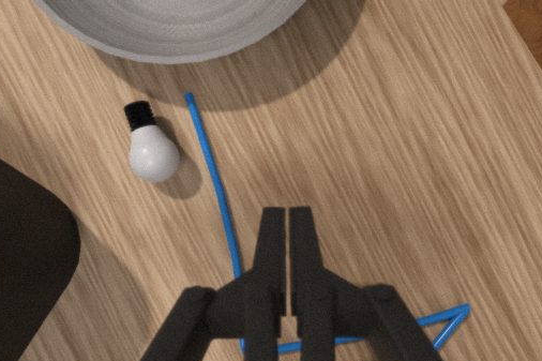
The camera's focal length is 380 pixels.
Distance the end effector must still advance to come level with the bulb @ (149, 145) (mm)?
48

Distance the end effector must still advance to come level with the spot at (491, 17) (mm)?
108

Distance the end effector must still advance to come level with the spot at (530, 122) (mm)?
76

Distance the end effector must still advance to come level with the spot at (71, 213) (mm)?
44

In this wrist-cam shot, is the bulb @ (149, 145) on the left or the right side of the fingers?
left

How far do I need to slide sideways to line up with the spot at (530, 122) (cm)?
right 11.9

